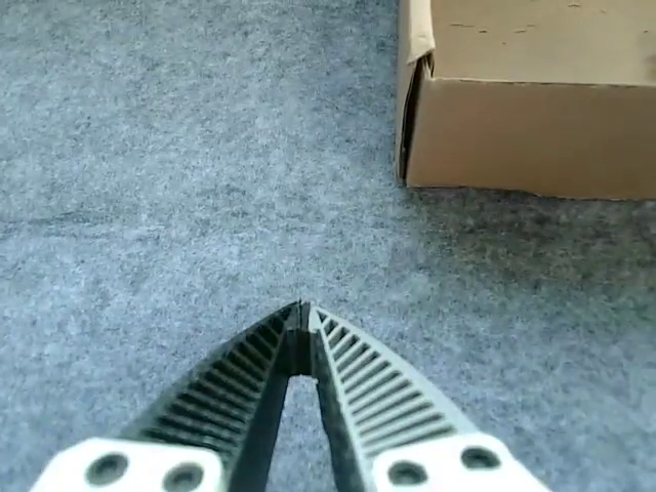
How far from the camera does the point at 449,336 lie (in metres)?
0.150

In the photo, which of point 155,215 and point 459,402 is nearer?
point 459,402

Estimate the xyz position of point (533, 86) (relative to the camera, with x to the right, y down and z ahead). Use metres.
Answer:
(0.054, -0.039, 0.118)

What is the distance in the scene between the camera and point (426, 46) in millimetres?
117

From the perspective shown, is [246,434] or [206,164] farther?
[206,164]

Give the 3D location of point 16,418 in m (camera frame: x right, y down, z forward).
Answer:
(-0.096, 0.057, 0.147)

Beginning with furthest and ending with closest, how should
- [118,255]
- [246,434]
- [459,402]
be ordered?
[118,255] > [459,402] > [246,434]

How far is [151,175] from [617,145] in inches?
6.23

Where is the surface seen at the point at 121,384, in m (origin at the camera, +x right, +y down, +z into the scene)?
(-0.064, 0.046, 0.150)

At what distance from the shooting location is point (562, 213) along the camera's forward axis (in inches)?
6.43

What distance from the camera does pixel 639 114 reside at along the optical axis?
4.84 inches

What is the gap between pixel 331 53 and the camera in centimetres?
19.8

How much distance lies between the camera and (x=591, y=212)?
0.534 ft

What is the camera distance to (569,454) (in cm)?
13.5

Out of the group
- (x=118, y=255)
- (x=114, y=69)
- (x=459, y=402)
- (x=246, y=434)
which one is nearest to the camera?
(x=246, y=434)

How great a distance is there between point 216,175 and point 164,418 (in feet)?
0.362

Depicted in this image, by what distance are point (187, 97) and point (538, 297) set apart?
0.155m

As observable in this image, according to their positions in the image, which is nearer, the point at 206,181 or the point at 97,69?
the point at 206,181

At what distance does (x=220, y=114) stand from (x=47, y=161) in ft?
0.233

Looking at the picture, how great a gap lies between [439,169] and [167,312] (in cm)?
10.3

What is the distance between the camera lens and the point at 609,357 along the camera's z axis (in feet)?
0.475

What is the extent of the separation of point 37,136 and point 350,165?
0.129 meters

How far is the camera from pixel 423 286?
156 mm
